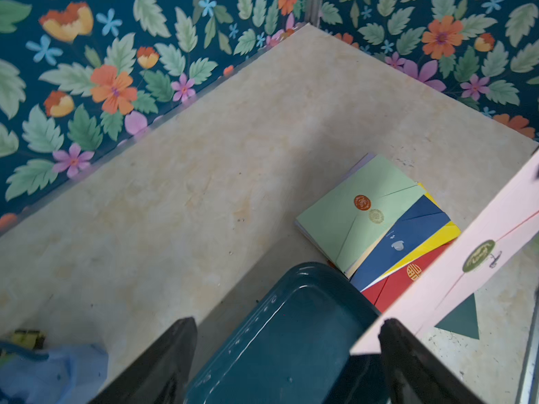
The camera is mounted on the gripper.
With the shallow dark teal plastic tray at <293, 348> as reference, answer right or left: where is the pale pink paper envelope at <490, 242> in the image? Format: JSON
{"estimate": "right"}
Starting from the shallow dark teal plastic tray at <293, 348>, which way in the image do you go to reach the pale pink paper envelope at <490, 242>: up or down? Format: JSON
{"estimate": "up"}
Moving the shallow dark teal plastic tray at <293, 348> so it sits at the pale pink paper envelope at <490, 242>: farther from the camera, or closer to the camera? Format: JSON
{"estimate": "closer"}
